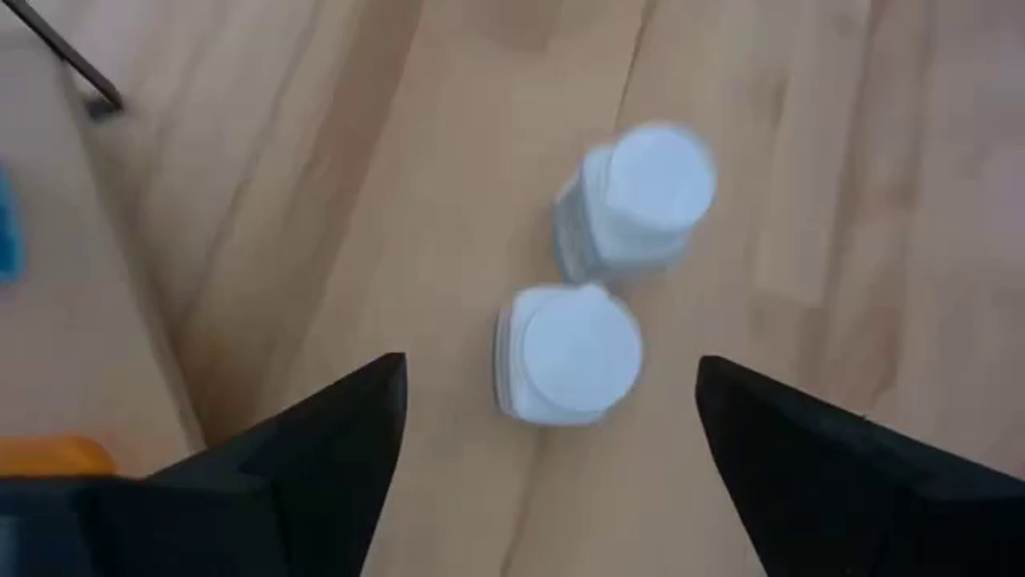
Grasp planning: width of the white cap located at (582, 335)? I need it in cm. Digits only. 3.8
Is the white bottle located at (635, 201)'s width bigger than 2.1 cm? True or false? True
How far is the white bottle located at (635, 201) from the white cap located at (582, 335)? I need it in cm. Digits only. 5.0
